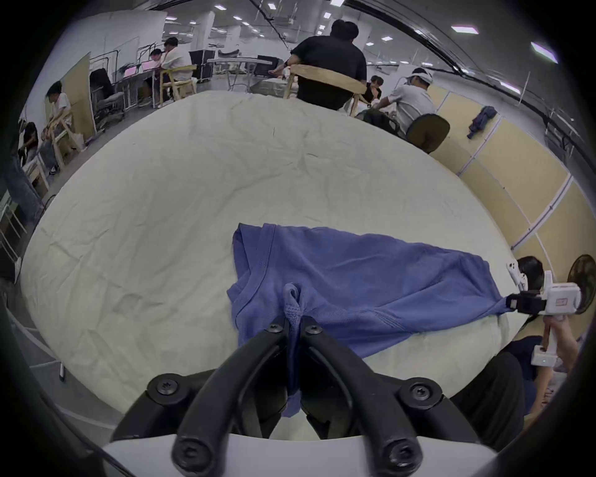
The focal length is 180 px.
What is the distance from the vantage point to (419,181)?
44.6 centimetres

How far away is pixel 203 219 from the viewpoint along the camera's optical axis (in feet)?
0.619

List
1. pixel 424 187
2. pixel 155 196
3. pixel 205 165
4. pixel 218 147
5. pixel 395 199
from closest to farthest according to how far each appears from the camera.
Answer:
pixel 155 196
pixel 205 165
pixel 218 147
pixel 395 199
pixel 424 187

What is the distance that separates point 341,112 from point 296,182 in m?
1.233

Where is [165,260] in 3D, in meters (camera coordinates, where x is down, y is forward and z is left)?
(0.021, 0.149, 0.138)

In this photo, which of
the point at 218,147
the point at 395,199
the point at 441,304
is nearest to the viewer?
the point at 441,304

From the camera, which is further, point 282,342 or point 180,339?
point 180,339

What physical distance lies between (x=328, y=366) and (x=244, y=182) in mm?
243

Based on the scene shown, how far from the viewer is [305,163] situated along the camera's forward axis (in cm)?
31.1

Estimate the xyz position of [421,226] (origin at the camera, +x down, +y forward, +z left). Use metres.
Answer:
(-0.026, 0.294, -0.243)

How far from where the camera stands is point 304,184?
268 mm

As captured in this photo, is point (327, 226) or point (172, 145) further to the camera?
point (172, 145)

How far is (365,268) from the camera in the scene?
0.182 metres

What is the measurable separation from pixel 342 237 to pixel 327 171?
0.165m

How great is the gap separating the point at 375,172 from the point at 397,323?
0.346 metres

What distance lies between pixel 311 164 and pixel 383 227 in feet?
0.568

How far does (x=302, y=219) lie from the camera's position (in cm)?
22.4

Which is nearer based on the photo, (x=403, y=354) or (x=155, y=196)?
(x=403, y=354)

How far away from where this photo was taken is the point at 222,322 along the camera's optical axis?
134mm

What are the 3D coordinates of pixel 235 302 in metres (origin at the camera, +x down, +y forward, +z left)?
(0.054, 0.139, 0.054)

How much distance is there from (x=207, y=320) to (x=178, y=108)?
678mm

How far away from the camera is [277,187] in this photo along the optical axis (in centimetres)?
24.9

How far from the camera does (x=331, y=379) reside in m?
0.058
